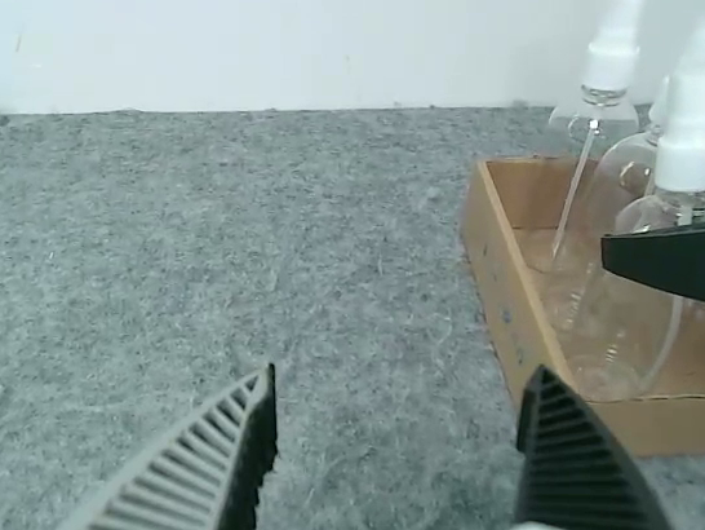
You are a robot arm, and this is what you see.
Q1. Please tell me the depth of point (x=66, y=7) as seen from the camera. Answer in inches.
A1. 14.4 in

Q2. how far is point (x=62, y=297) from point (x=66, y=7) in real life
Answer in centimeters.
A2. 20.1 cm

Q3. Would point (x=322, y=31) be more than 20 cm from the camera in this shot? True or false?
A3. True

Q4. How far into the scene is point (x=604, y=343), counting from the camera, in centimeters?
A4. 28.0 cm

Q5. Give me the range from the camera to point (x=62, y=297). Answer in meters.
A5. 0.279 m

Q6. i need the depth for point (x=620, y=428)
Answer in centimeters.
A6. 22.3 cm

